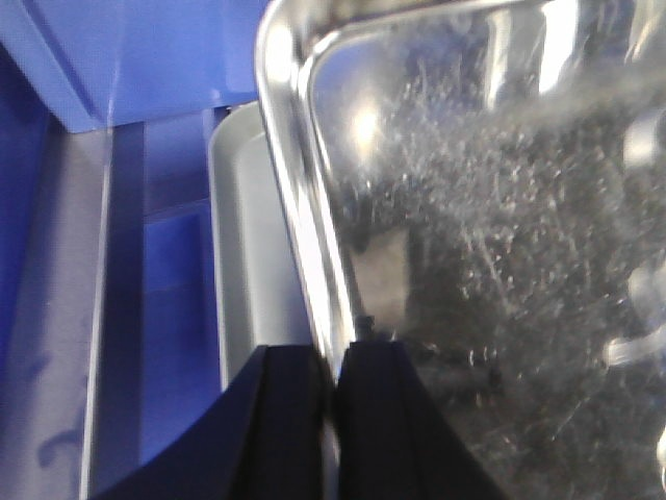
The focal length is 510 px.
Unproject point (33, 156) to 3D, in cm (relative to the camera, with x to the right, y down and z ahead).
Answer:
(-16.6, -4.0, 30.0)

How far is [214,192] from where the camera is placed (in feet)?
0.861

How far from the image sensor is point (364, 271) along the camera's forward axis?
168 millimetres

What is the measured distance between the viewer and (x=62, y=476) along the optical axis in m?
0.206

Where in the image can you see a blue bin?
[168, 251]

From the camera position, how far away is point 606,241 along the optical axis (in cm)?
17.6

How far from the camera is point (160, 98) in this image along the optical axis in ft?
1.021

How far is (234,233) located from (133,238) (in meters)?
0.054

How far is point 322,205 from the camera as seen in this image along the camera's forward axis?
0.178 m

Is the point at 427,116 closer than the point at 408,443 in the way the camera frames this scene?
No

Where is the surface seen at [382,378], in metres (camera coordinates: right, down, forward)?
(0.011, 0.027, 0.091)

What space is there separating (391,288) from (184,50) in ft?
0.649

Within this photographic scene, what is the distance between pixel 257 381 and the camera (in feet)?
0.300

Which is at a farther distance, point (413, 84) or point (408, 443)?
point (413, 84)

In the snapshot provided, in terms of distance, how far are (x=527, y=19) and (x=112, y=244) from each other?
213mm

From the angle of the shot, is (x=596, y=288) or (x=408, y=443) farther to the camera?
(x=596, y=288)

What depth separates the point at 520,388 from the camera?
152mm

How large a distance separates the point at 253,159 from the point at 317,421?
0.216 m
